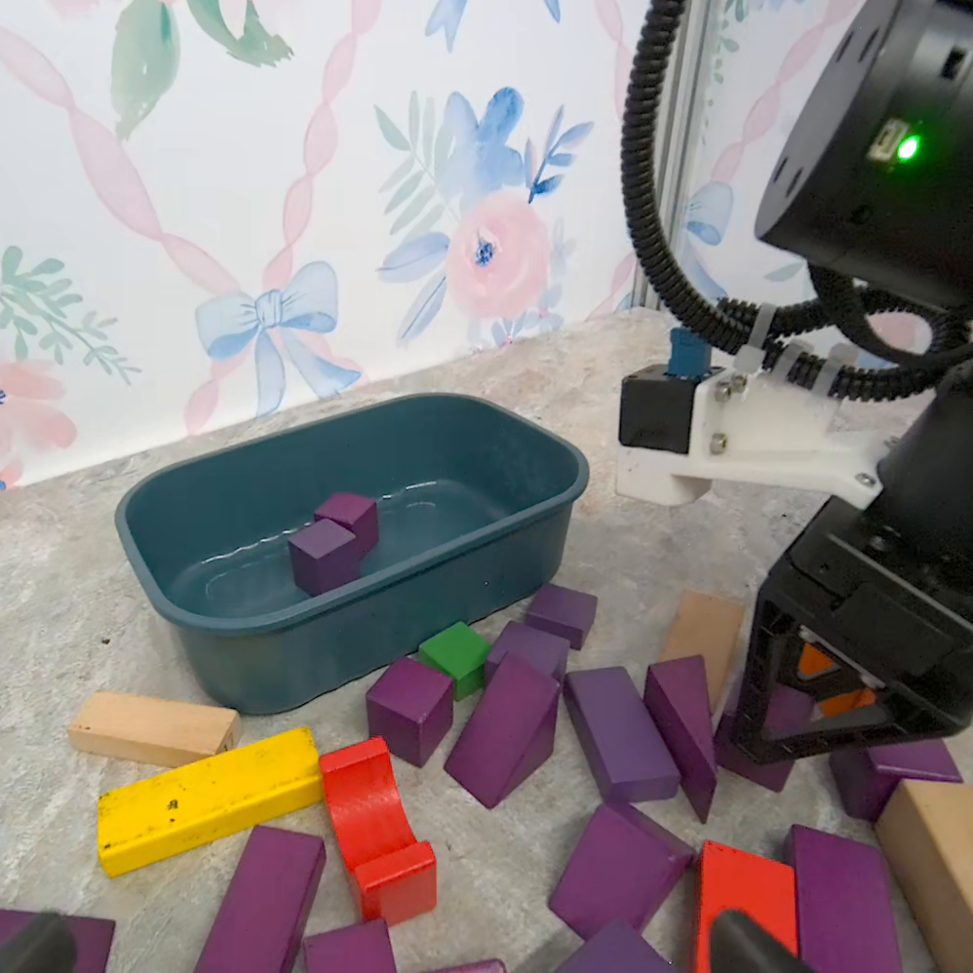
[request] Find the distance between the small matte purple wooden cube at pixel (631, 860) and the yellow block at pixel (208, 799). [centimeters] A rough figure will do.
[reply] About 16 centimeters, straight-line.
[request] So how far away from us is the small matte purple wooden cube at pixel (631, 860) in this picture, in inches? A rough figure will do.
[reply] Estimated at 9 inches.
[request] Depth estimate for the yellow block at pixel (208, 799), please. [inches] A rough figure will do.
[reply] That's 10 inches.
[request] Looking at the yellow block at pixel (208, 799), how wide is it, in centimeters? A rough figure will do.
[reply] Roughly 3 centimeters.
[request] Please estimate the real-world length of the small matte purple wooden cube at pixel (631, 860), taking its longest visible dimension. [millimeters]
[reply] 46 millimeters, roughly.
